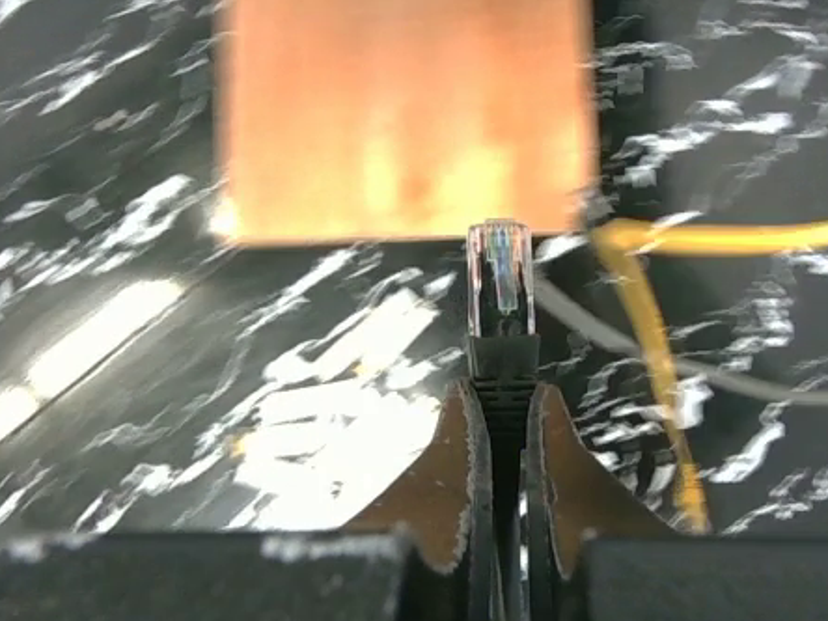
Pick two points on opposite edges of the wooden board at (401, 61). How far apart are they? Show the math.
True span: about 23.2 cm
Edge pixels: (219, 61), (588, 61)
Apparent span = 588 - 219 = 369 px
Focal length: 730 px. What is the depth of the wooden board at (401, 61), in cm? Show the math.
Distance = focal length * true span / apparent span = 730 * 23.2 / 369 = 45.9 cm
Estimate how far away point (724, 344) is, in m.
0.466
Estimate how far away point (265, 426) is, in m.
0.438
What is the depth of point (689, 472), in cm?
45.7
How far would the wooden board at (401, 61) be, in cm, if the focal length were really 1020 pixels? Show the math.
Distance = focal length * true span / apparent span = 1020 * 23.2 / 369 = 64.1 cm
